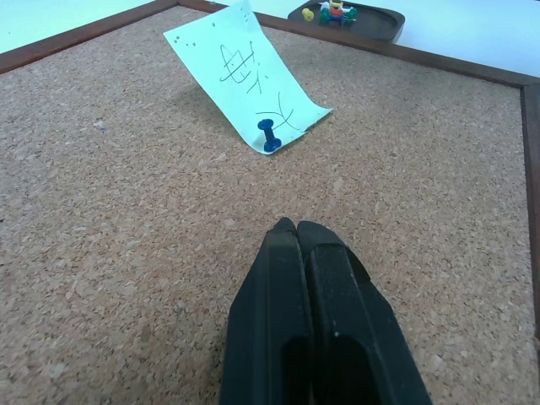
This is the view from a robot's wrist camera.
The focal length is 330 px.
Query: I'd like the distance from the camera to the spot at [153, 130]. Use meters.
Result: 0.147 meters
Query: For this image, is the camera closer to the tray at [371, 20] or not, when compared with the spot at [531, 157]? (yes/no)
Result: no
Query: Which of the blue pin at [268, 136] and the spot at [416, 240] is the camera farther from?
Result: the blue pin at [268, 136]
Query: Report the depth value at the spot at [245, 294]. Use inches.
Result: 2.8 inches
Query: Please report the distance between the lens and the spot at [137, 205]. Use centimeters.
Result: 11.7 centimeters
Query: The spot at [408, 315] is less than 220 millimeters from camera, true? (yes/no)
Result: yes
